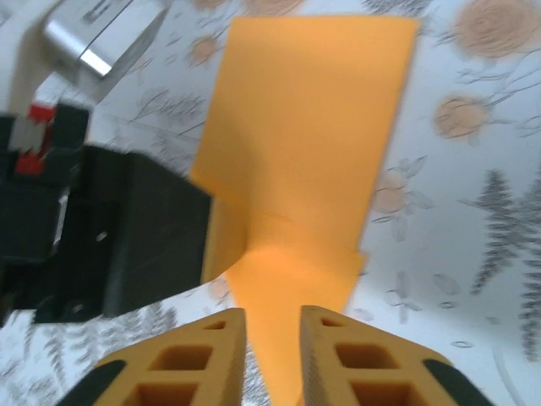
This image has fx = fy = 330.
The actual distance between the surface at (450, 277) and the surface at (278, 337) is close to 3.2 inches.
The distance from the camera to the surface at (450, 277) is 5.3 inches.
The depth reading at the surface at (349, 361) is 2.9 inches.
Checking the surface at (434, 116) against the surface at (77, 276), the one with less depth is the surface at (77, 276).
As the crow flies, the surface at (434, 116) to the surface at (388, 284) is 2.9 inches.
